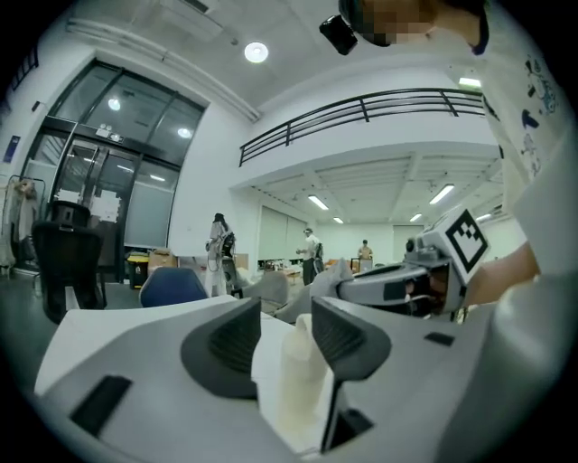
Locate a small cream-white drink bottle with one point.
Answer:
(302,362)

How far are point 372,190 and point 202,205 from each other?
422.2cm

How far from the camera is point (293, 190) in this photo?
3810mm

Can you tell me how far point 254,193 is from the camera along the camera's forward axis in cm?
391.5

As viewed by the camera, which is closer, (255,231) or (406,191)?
(406,191)

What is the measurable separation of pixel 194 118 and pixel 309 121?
116.13 inches

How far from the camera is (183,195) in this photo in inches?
94.14

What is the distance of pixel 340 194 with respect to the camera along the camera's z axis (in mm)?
3782

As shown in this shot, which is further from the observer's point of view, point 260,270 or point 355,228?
point 355,228

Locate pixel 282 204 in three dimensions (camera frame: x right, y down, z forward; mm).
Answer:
(-168, -981, 5011)

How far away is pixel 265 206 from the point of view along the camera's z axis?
4.35 m

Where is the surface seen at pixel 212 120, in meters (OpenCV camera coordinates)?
(-1.895, -2.831, 2.652)

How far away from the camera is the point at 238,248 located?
11.497ft

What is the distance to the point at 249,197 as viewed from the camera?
3.79 m

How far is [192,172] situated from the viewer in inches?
98.04

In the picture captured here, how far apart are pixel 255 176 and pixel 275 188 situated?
115.4 centimetres

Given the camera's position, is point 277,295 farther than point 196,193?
No

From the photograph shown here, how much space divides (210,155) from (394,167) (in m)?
4.00
